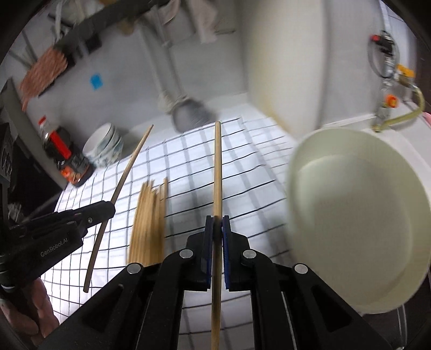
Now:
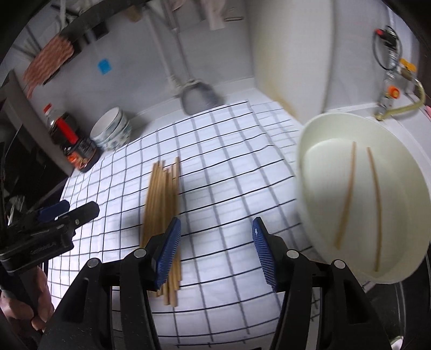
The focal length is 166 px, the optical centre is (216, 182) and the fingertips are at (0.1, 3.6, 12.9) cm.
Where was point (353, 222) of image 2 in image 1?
[347, 245]
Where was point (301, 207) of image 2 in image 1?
[292, 231]
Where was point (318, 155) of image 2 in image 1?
[311, 174]
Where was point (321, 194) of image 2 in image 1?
[313, 217]
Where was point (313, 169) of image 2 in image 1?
[305, 190]
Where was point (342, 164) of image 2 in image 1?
[336, 182]
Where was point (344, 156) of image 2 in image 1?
[338, 174]
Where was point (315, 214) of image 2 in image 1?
[305, 239]
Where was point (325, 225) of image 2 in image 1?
[316, 251]
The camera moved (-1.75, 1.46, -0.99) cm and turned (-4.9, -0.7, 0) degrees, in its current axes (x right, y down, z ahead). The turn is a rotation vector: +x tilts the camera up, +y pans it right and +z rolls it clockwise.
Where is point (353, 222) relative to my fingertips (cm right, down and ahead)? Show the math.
Match in image 1: (347, 245)
Lens distortion: too large to triangulate
Depth by eye ≈ 17.2 cm
Right of the camera ≈ 19.8 cm
Down from the camera ≈ 5.7 cm
From the fingertips = (right, down, depth) − fingertips = (19.8, 5.7, 17.2) − (0.1, 3.6, 12.9) = (19.7, 2.1, 4.3) cm
Between the fingers? no
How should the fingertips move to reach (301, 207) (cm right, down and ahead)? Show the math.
Match in image 1: (292, 231)
Lens distortion: too large to triangulate
Depth by eye ≈ 18.0 cm
Right of the camera ≈ 10.3 cm
Down from the camera ≈ 2.9 cm
From the fingertips = (right, down, depth) − fingertips = (10.3, 2.9, 18.0) − (0.1, 3.6, 12.9) = (10.2, -0.7, 5.1) cm
Between the fingers? no
